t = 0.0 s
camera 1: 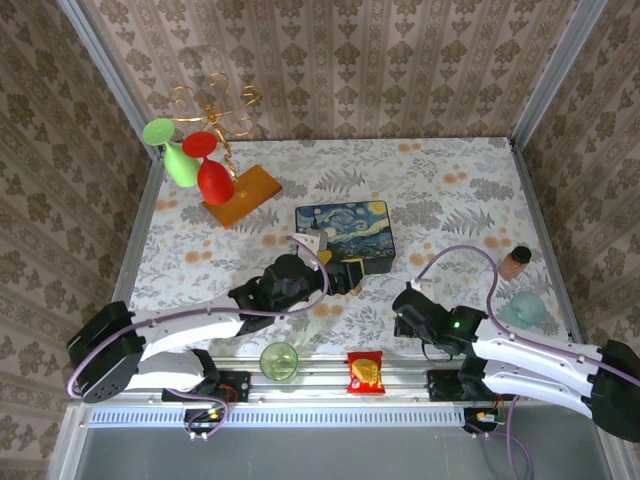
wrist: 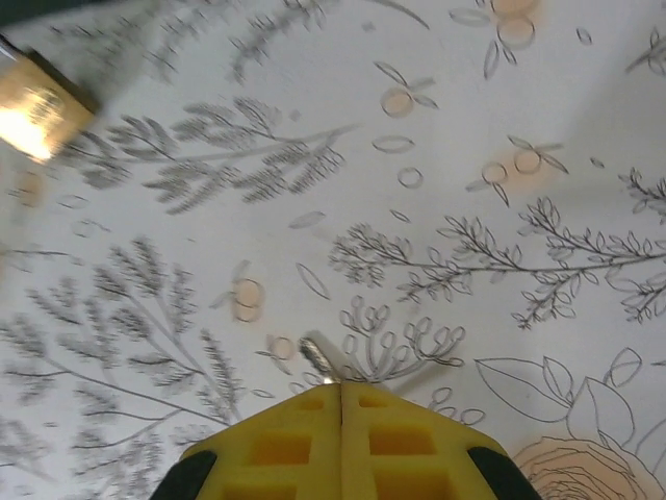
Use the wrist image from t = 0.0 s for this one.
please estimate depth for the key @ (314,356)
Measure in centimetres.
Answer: 12 cm
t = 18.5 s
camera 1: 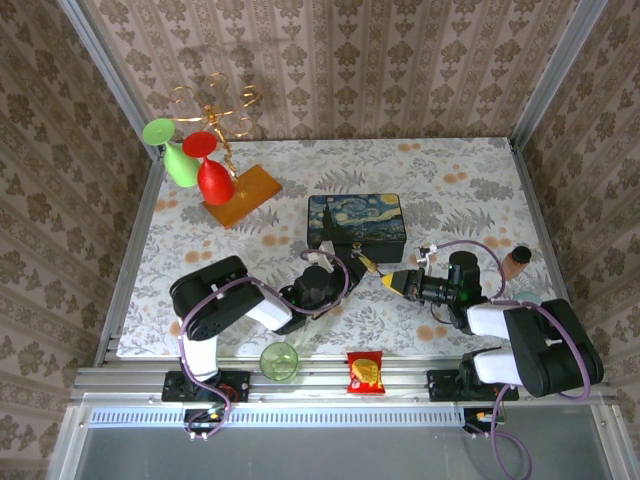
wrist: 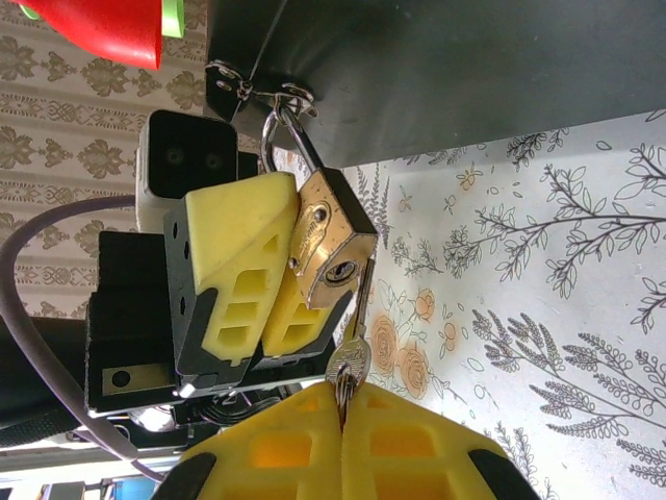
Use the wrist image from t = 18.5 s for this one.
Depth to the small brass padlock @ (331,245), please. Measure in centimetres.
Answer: 10 cm
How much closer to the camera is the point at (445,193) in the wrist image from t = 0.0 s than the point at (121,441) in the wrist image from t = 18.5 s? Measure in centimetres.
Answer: 5 cm
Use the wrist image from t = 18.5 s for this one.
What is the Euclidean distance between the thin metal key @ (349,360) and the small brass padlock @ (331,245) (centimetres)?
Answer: 3 cm
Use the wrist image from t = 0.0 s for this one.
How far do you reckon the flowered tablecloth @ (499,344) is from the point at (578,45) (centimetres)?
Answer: 8 cm
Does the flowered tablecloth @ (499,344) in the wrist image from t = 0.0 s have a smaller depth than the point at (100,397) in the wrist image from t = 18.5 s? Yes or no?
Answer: Yes
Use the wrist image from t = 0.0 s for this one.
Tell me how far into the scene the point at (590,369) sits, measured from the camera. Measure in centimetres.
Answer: 10 cm
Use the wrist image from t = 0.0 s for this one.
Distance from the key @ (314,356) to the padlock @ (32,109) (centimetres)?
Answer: 12 cm
